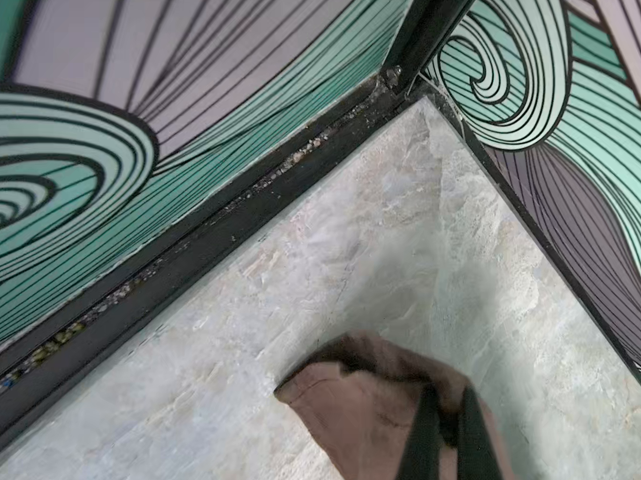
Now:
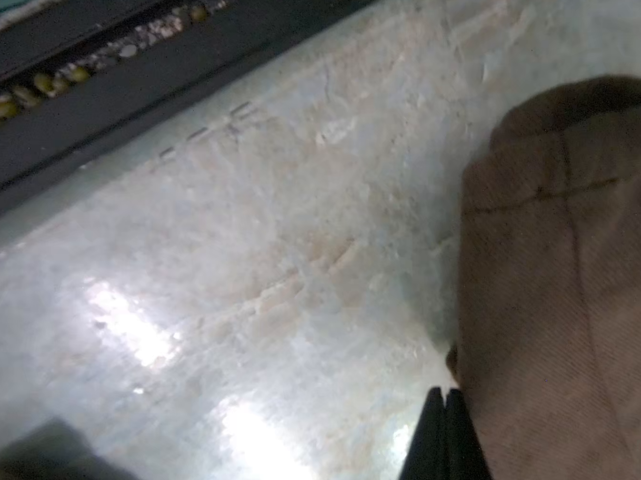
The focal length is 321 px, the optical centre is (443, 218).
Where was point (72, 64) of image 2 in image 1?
[75, 323]
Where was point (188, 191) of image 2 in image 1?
[140, 364]
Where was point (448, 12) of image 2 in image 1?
[240, 265]
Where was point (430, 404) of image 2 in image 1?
on the gripper
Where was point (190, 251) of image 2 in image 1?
[142, 389]
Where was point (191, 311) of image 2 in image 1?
[143, 416]
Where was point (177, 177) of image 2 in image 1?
[135, 360]
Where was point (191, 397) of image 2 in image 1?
[145, 459]
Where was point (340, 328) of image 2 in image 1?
[216, 406]
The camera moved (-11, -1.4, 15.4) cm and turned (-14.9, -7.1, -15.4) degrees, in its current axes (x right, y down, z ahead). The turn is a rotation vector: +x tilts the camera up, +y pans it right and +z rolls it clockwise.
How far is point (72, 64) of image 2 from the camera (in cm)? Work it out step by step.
Match in image 1: (75, 323)
Lens distortion: small, but non-square pixels can throw off triangulation
Depth ≈ 10.5 cm
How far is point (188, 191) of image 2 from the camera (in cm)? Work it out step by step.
Match in image 1: (140, 364)
Lens distortion: small, but non-square pixels can throw off triangulation
Depth ≈ 7.6 cm
